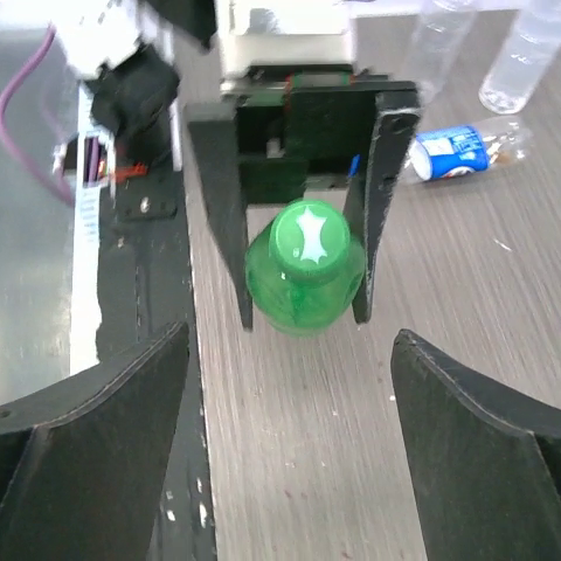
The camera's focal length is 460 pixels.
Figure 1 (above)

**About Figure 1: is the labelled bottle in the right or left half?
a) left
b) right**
b

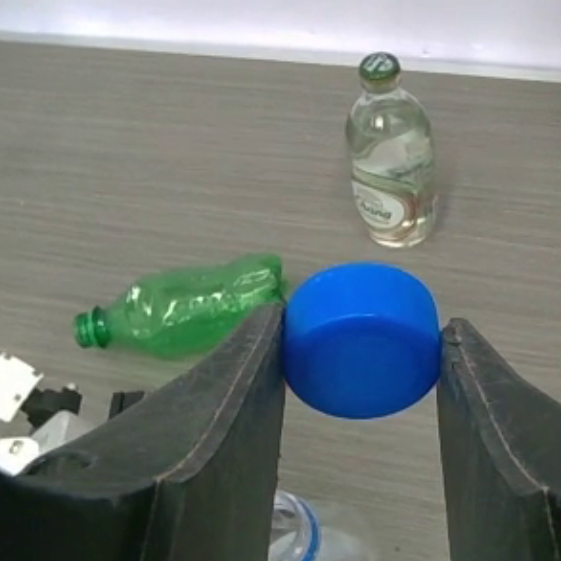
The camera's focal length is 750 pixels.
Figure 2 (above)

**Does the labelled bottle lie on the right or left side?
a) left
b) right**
b

